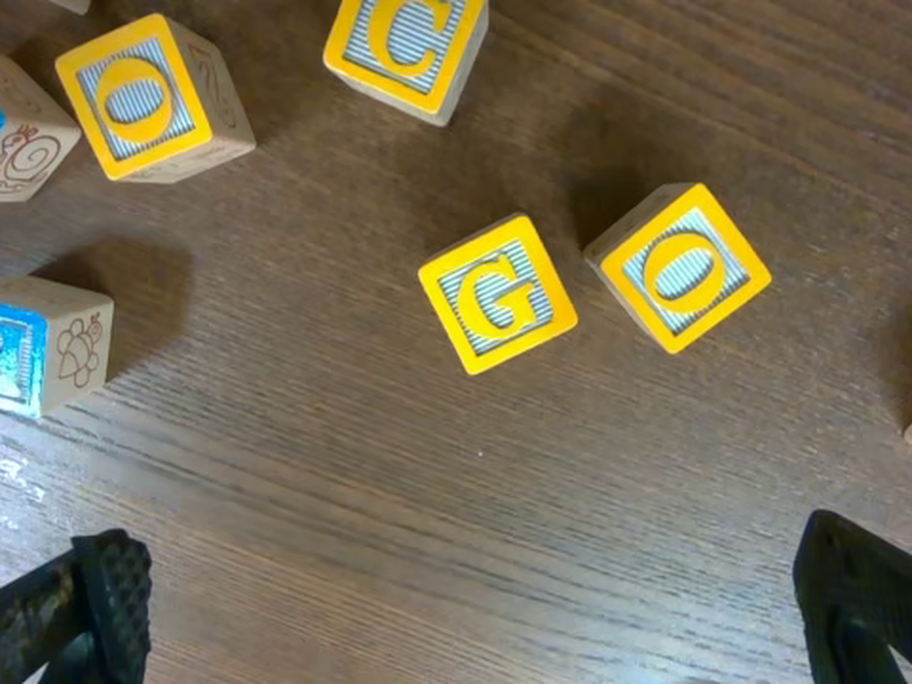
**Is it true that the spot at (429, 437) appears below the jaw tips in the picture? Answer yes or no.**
No.

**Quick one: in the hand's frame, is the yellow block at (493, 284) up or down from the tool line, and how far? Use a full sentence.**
Measured in the wrist cam image, the yellow block at (493, 284)'s vertical distance from the end effector's aim line is 1.9 cm up.

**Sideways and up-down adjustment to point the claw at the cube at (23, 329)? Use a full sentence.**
Getting the TCP in line with the cube at (23, 329) takes 11.2 cm left and 0.4 cm up.

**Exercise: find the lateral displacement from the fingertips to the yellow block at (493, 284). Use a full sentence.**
The left-right offset of the yellow block at (493, 284) with respect to the end effector is 1.1 cm right.

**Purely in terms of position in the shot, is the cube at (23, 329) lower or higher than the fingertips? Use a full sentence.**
The cube at (23, 329) is higher in the shot.

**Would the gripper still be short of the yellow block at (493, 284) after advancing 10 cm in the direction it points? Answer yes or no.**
No

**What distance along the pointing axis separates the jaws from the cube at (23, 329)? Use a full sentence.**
The forward distance from the fingertips along the approach axis to the cube at (23, 329) is 7.5 cm.

